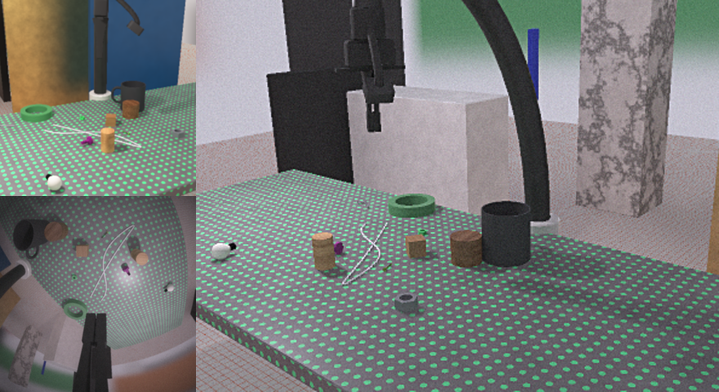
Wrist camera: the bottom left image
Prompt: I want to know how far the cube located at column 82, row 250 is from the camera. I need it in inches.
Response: Around 10.1 in.

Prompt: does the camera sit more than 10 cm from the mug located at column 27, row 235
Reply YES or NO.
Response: YES.

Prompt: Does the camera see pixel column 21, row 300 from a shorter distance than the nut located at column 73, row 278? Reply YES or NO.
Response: NO.

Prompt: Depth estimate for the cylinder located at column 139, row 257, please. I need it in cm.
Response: Around 22.9 cm.

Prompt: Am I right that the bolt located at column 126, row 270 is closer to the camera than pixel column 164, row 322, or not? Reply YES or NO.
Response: YES.

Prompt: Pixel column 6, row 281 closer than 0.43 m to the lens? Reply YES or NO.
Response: YES.

